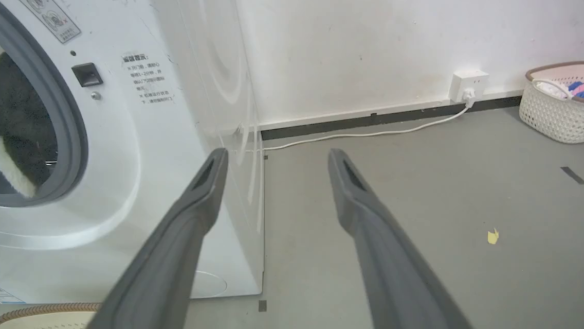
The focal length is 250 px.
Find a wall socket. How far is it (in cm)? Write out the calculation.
Pixel: (472, 80)
Endpoints: (450, 86), (486, 86)
Apparent span = 486 − 450 = 36 px
Physical span ≈ 11.0 cm
Distance from the camera = focal length × physical span ÷ apparent span = 250 × 11.0 ÷ 36 = 76.4 cm
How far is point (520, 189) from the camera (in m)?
0.591
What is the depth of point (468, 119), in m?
0.820
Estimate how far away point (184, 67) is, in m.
0.235
